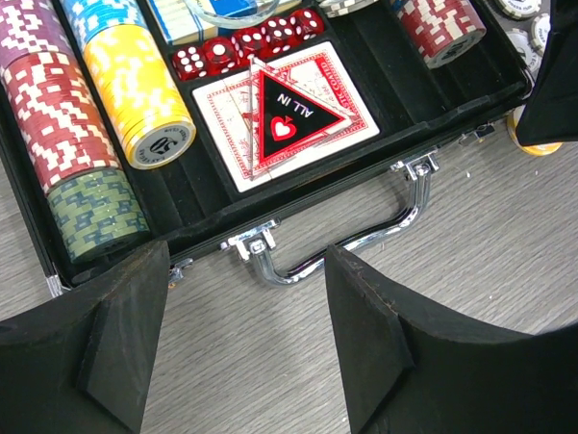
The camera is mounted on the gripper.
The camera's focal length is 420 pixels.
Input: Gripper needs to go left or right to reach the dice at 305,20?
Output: right
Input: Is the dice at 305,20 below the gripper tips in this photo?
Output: no
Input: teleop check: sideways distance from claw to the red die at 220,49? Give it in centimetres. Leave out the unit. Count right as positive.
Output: -1.5
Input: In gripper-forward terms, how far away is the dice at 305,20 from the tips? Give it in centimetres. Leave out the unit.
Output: 16.6
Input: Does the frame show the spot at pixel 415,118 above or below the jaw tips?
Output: above
